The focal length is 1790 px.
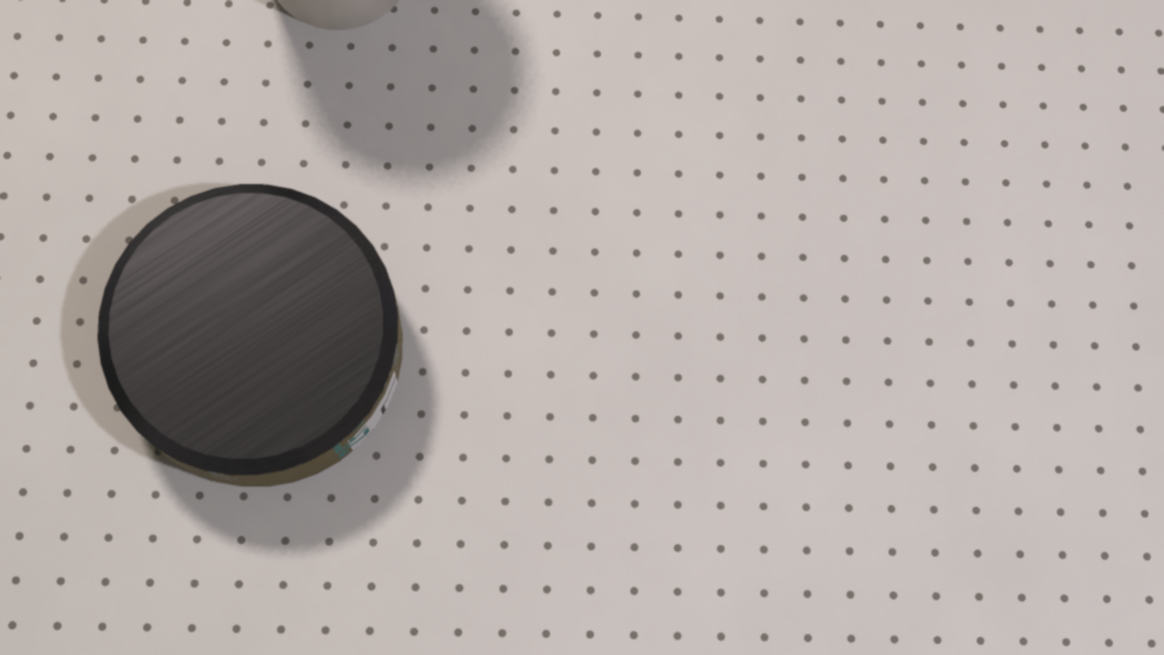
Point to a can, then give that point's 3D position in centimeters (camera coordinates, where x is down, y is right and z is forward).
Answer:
[251, 335], at (0.2, -9.3, 50.6)

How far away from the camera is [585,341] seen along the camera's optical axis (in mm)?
546

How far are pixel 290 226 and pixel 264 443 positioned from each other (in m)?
0.06

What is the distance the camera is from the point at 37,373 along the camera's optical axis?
53.6cm

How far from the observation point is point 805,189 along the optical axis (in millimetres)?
560

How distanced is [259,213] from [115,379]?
0.203ft

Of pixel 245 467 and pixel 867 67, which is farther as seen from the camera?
pixel 867 67

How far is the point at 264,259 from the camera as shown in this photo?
20.10 inches

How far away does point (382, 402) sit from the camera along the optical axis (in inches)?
20.45

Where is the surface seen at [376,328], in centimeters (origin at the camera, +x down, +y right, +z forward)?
(0.0, -5.8, 50.8)

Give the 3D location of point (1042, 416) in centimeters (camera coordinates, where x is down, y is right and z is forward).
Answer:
(2.7, 14.1, 54.8)

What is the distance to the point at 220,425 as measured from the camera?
50.0 centimetres

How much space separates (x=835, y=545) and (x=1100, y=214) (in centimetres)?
13.6

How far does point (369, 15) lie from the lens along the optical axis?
0.56 metres

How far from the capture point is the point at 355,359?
506mm

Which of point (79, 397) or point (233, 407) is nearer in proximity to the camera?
point (233, 407)

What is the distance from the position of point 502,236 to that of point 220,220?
8.8 centimetres
